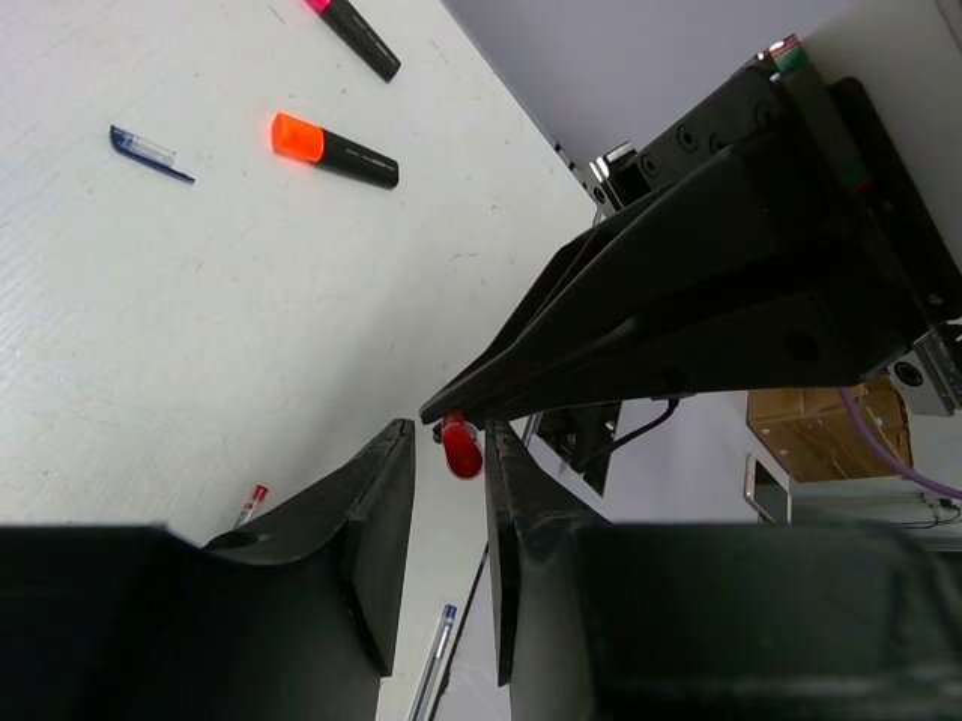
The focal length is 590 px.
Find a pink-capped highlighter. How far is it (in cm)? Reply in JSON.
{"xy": [369, 51], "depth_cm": 48.8}
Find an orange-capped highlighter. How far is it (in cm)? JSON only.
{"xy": [295, 138], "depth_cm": 41.5}
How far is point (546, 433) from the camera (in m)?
0.559
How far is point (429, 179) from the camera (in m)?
0.522
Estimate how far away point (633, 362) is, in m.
0.144
